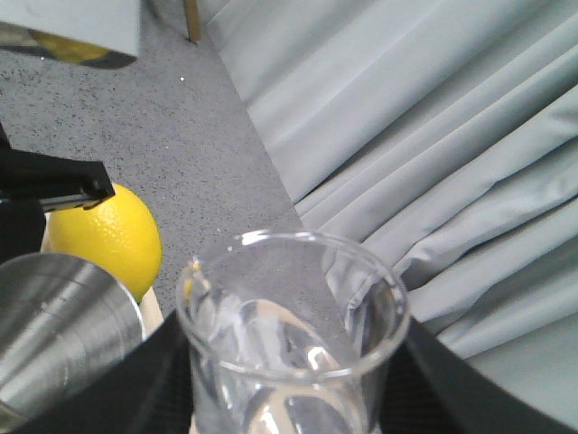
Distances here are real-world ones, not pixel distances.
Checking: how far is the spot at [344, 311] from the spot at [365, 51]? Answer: 0.601 m
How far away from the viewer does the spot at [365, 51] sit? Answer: 0.652 m
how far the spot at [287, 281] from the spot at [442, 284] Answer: 0.462 m
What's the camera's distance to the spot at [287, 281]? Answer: 0.116 m
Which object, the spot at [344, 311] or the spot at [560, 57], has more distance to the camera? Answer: The spot at [560, 57]
